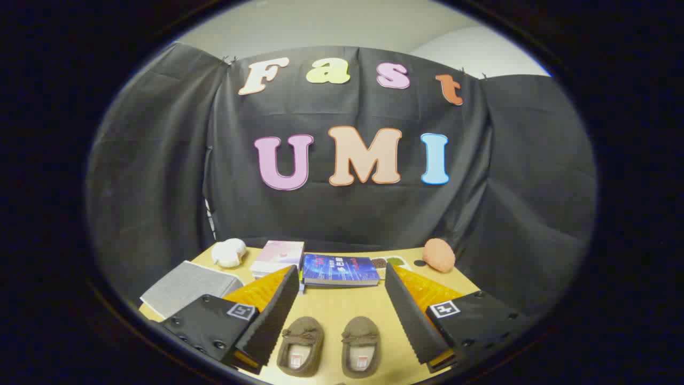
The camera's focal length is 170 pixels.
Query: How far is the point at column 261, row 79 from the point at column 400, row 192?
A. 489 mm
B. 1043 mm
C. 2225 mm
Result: B. 1043 mm
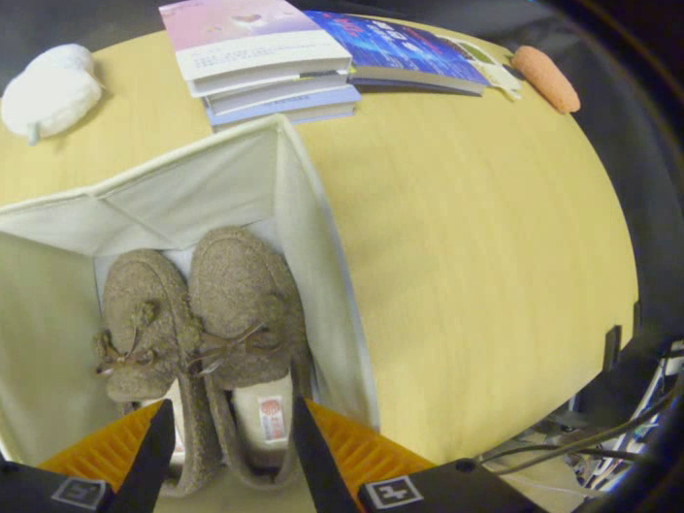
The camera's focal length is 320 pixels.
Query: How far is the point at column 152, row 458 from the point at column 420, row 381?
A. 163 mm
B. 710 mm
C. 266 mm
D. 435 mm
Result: C. 266 mm
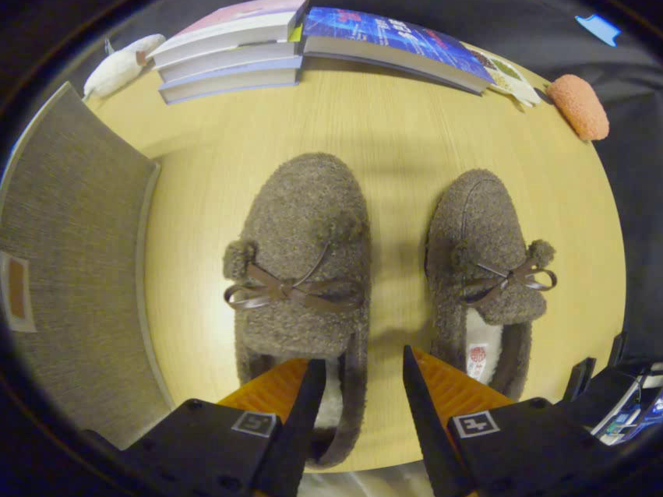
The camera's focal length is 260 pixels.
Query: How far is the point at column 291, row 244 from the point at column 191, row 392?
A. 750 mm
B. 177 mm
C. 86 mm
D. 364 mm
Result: B. 177 mm
